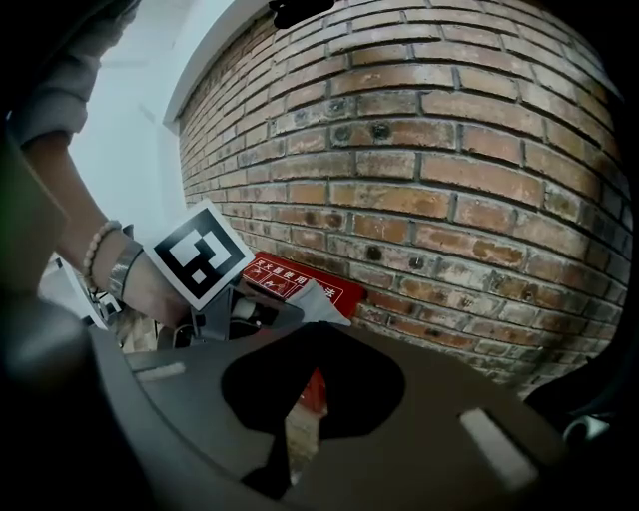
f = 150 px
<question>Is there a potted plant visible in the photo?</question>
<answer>No, there is no potted plant visible in the photo.</answer>
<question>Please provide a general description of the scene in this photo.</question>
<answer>The photo is a wide-angle view from a gripper, whose dark parts fill the lower portion of the frame. On the left, an arm wearing a beaded bracelet and a wristband is beside a tilted black-and-white square marker. Behind the marker is a red object with pale writing, close to a brick wall.</answer>
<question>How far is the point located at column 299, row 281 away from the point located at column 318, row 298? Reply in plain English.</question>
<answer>The distance is about 13.2 centimeters.</answer>
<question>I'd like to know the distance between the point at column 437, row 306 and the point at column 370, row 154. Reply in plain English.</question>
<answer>My estimate is 34.3 centimeters.</answer>
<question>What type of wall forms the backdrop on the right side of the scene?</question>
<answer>It is a wall of reddish-brown bricks.</answer>
